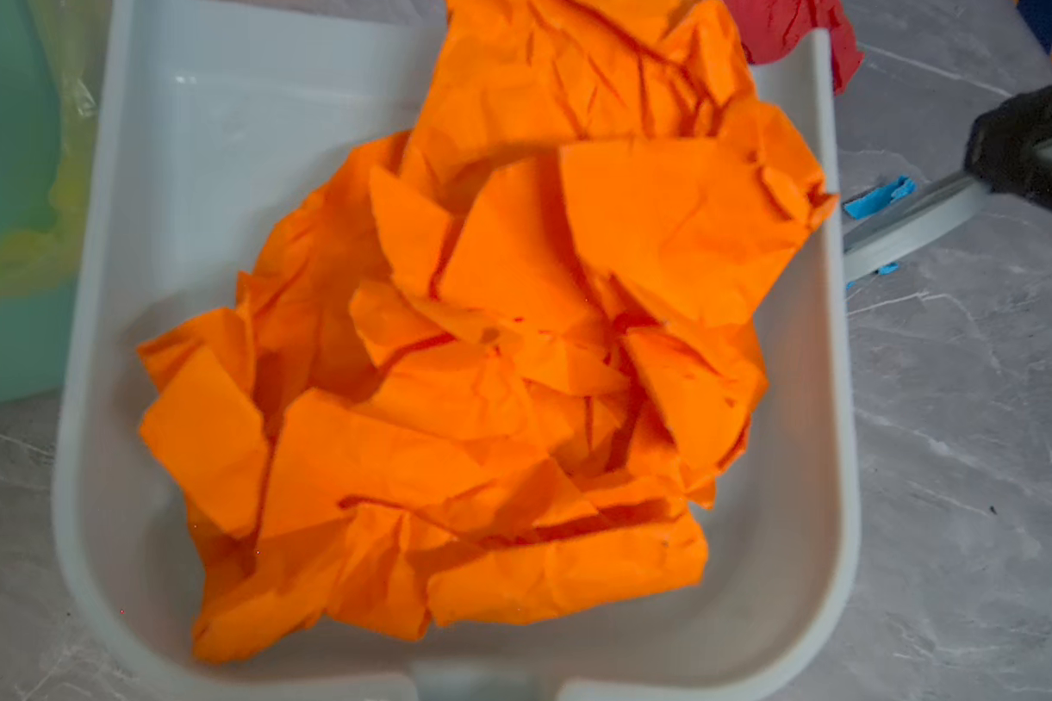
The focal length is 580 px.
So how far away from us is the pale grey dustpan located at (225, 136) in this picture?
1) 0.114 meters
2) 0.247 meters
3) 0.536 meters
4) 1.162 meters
1
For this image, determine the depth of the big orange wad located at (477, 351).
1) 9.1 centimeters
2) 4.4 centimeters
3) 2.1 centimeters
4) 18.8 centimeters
1
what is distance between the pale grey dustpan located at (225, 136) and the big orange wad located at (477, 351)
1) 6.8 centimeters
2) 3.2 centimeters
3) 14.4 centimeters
1
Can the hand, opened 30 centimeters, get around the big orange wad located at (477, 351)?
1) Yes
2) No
1
